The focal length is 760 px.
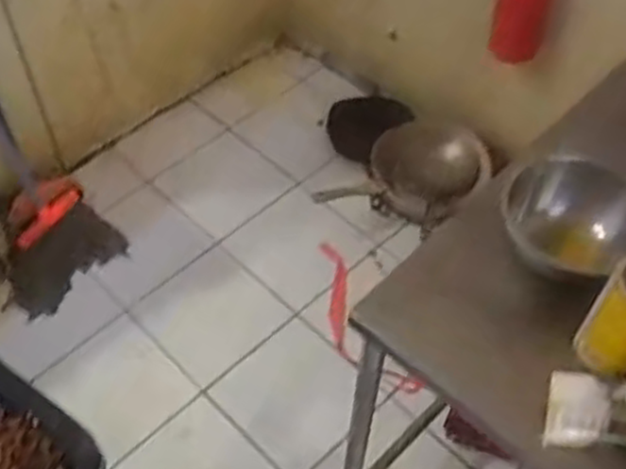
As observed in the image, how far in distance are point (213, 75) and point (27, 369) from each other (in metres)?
1.082

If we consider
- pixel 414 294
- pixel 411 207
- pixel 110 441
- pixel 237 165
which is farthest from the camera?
pixel 237 165

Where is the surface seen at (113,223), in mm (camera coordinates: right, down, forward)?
(-558, -32, 2086)

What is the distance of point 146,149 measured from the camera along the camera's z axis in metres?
2.219

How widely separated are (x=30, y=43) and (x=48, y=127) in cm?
23.2

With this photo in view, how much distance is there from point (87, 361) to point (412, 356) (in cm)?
120.2

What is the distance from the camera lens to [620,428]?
778 millimetres

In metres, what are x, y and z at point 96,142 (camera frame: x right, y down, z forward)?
(-0.628, -0.269, 2.162)

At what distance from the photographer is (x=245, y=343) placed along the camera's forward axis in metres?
1.918

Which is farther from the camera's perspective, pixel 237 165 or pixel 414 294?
pixel 237 165

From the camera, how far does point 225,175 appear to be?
7.333ft

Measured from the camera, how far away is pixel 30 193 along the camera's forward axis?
77.89 inches

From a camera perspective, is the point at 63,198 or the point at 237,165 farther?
the point at 237,165

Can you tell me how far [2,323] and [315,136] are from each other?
1068 mm

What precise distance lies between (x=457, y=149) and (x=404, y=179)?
0.617 feet

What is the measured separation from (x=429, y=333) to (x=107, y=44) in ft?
4.999

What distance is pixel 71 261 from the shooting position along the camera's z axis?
1.989m

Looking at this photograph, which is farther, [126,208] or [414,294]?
[126,208]

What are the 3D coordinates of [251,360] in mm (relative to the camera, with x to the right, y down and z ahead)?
(-146, 298, 1789)

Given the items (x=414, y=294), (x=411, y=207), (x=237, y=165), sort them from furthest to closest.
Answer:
(x=237, y=165)
(x=411, y=207)
(x=414, y=294)

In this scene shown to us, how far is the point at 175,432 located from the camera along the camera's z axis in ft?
5.547

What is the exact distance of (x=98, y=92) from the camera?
7.001 feet

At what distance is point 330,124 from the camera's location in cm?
222.2
